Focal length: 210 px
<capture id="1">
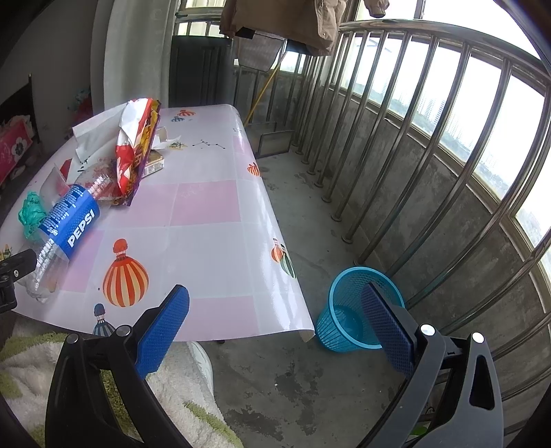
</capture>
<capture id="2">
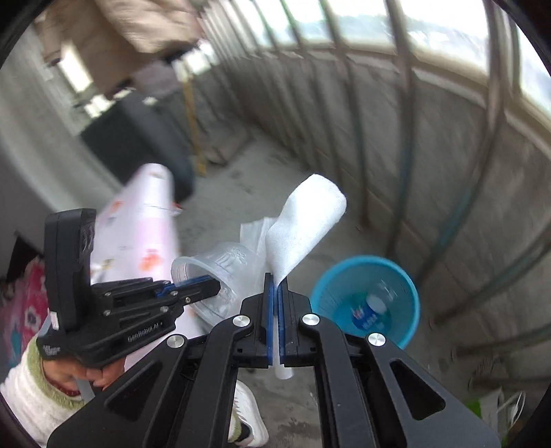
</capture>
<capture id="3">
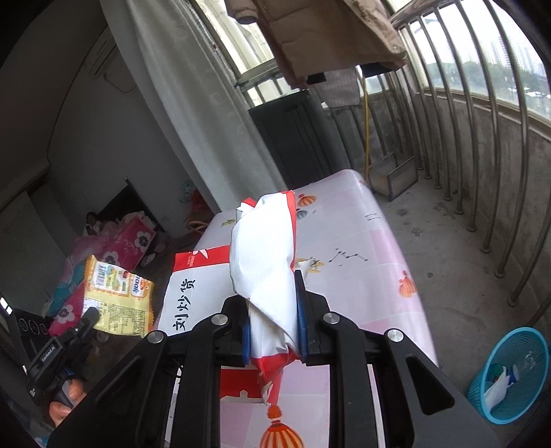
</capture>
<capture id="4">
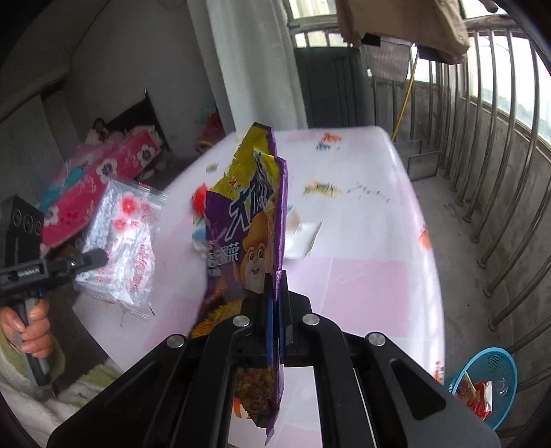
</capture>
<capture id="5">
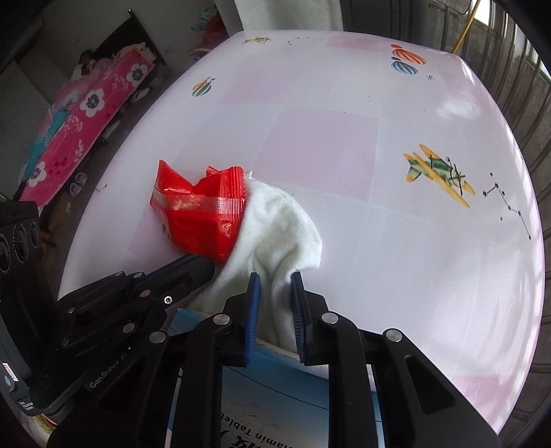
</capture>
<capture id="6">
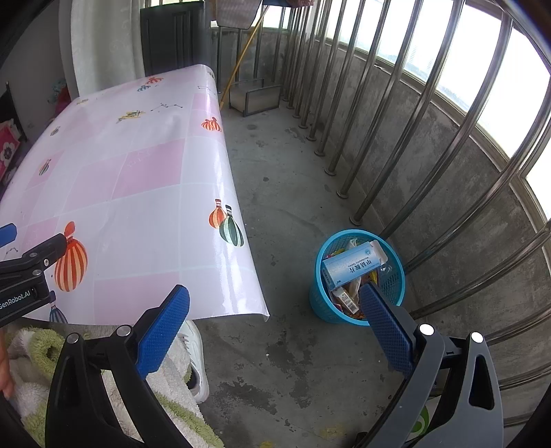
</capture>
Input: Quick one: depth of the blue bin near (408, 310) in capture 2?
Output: 37.5cm.
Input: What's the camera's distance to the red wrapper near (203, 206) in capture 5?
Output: 12.4cm.
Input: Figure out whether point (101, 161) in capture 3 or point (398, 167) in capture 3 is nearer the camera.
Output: Point (398, 167) in capture 3.
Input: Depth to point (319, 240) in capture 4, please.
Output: 27.2cm.
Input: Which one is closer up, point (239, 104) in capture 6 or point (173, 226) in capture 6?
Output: Point (173, 226) in capture 6.
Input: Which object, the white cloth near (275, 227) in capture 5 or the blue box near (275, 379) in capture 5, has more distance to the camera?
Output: The white cloth.
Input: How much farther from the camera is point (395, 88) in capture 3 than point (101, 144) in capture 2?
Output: 30.1cm.
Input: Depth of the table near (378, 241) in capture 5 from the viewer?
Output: 12.1cm.
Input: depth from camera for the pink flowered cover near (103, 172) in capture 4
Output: 158.8cm.
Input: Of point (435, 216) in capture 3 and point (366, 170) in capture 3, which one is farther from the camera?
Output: Point (366, 170) in capture 3.
